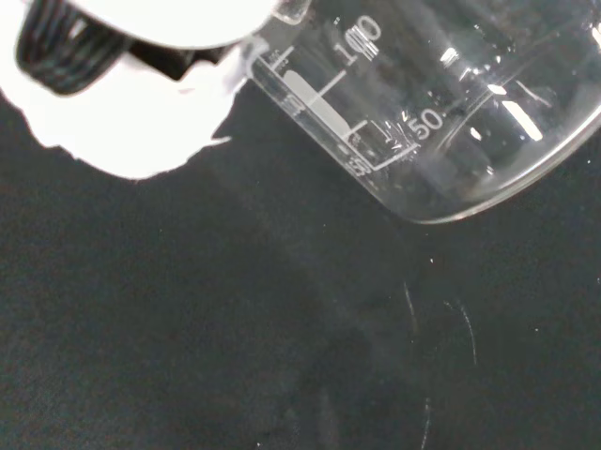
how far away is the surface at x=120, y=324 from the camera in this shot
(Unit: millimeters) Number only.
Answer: 242
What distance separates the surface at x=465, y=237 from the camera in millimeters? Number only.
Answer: 301
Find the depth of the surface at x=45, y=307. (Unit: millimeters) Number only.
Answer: 232
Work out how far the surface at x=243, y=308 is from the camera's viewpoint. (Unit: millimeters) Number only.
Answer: 261
